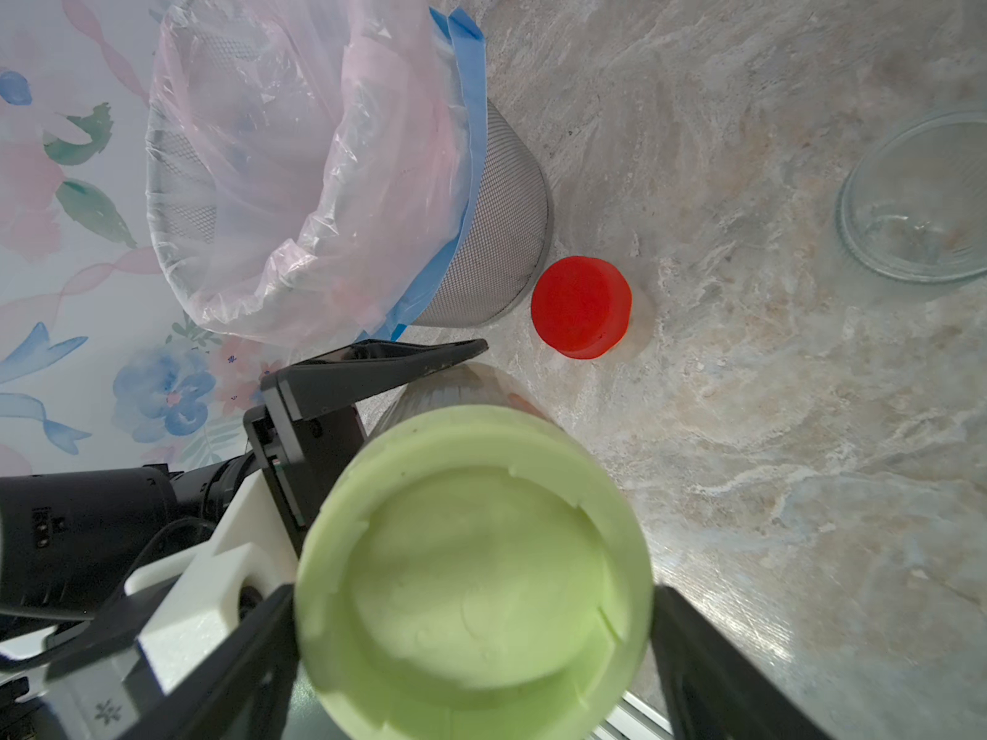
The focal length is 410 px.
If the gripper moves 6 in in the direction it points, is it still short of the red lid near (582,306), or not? Yes.
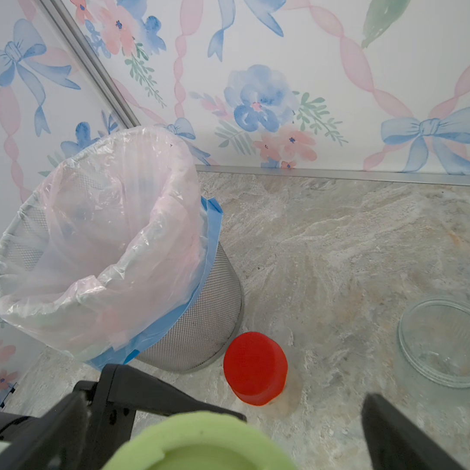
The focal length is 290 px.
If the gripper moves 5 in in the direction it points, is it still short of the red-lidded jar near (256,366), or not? Yes.
